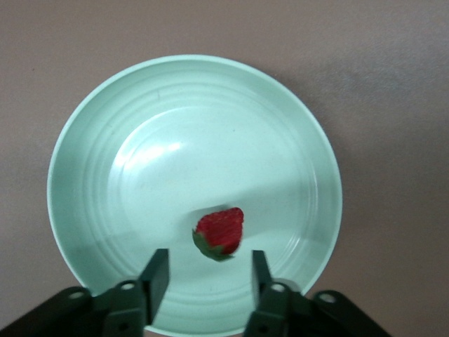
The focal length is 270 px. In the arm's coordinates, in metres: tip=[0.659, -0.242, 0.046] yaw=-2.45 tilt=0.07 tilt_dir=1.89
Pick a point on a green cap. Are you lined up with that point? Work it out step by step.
Green cap: pixel (206, 246)
Spot straight below the gripper: (211, 265)
Gap right in the picture ≈ -0.003 m
Gap up in the picture ≈ 0.014 m
Picture right, in the arm's axes = (cos(yaw), sin(yaw)) = (cos(-2.45), sin(-2.45)) = (-0.770, -0.638)
Picture up, in the arm's axes = (-sin(yaw), cos(yaw)) = (0.638, -0.770)
Move = gap right * picture right + gap up * picture up = -0.003 * (-0.770, -0.638) + 0.014 * (0.638, -0.770) = (0.011, -0.009) m
Target = tip + move = (0.659, -0.242) + (0.011, -0.009) = (0.670, -0.251) m
Length of the move = sqrt(0.011^2 + (-0.009)^2) = 0.014 m
Lined up (within 0.02 m)? 0.014 < 0.02, so yes
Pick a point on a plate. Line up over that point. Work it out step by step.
Plate: pixel (91, 127)
Spot straight below the gripper: (211, 265)
Gap right in the picture ≈ -0.081 m
Gap up in the picture ≈ 0.089 m
Picture right, in the arm's axes = (cos(yaw), sin(yaw)) = (cos(-2.45), sin(-2.45)) = (-0.770, -0.638)
Picture up, in the arm's axes = (-sin(yaw), cos(yaw)) = (0.638, -0.770)
Move = gap right * picture right + gap up * picture up = -0.081 * (-0.770, -0.638) + 0.089 * (0.638, -0.770) = (0.119, -0.017) m
Target = tip + move = (0.659, -0.242) + (0.119, -0.017) = (0.778, -0.259) m
Length of the move = sqrt(0.119^2 + (-0.017)^2) = 0.120 m
Lined up already (within 0.02 m)? 0.120 >= 0.02, so no
